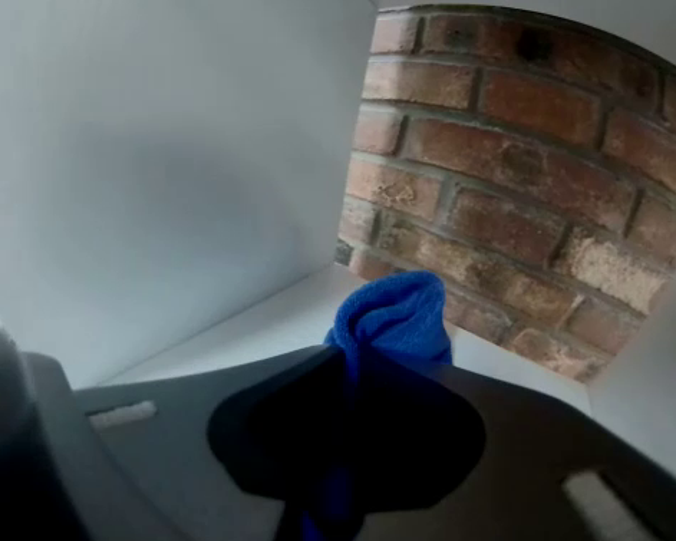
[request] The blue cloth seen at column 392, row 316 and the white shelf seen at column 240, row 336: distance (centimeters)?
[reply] 9.4
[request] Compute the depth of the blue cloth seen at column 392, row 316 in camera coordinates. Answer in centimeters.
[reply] 11.2
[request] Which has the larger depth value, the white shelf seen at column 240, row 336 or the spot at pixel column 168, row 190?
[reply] white shelf seen at column 240, row 336
